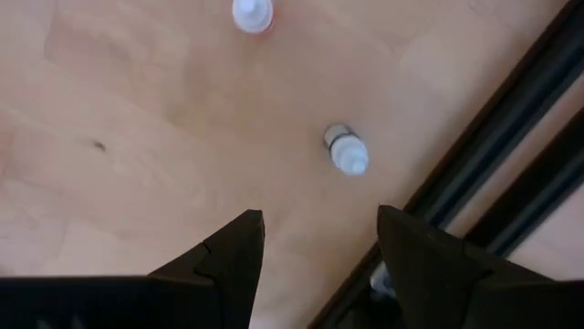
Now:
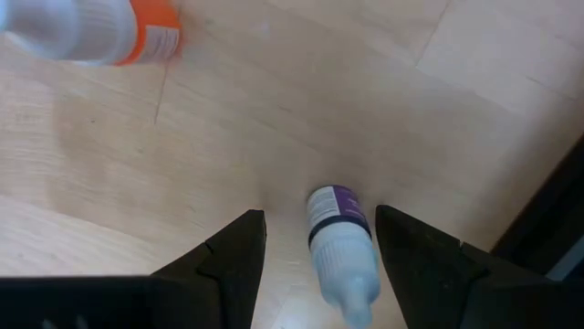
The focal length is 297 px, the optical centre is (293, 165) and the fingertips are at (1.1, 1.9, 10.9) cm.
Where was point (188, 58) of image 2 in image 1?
[275, 36]
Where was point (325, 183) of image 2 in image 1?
[338, 121]
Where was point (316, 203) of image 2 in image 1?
[334, 128]
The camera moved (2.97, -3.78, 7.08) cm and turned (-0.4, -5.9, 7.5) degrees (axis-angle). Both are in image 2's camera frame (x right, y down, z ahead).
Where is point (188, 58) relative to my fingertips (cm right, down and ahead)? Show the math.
Match in image 1: (275, 36)
Lens distortion: small
Without the rotation = (275, 36) rotated by (0.4, 5.9, -7.5) degrees = (289, 35)
Disparity in x = 289 - 188 = 101 px
Pixels from centre = 289 - 293 = -4 px
Depth = (focal length * move right - pixels from centre * move ahead) / disparity = (297 * 2.97 - (-4) * 7.08) / 101 = (882.09 - (-28.32)) / 101 = 910.41 / 101 = 9.0 cm
Right of the camera = (x - centre x) * depth / focal length = (188 - 293) * 9.0 / 297 = -3.2 cm
Down from the camera = (y - centre y) * depth / focal length = (58 - 165) * 9.0 / 297 = -3.2 cm
From the fingertips = (right, down, depth) - fingertips = (-3.2, -3.2, 9.0) - (1.1, 1.9, 10.9) = (-4.3, -5.1, -1.9) cm
Between the fingers? no
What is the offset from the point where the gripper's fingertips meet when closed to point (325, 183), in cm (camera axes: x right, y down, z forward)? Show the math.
Match in image 1: (338, 121)
Lens distortion: small
Without the rotation = (338, 121) rotated by (0.4, 5.9, -7.5) degrees = (363, 110)
Disparity in y = 110 - 183 = -73 px
Pixels from centre = 110 - 165 = -55 px
Depth = (focal length * move down - pixels from centre * move ahead) / disparity = (297 * (-3.78) - (-55) * 7.08) / (-73) = (-1122.66 - (-389.4)) / (-73) = -733.26 / (-73) = 10.0 cm
Right of the camera = (x - centre x) * depth / focal length = (325 - 293) * 10.0 / 297 = 1.1 cm
Down from the camera = (y - centre y) * depth / focal length = (183 - 165) * 10.0 / 297 = 0.6 cm
From the fingertips = (right, down, depth) - fingertips = (1.1, 0.6, 10.0) - (1.1, 1.9, 10.9) = (0.0, -1.3, -0.9) cm
Between the fingers? maybe
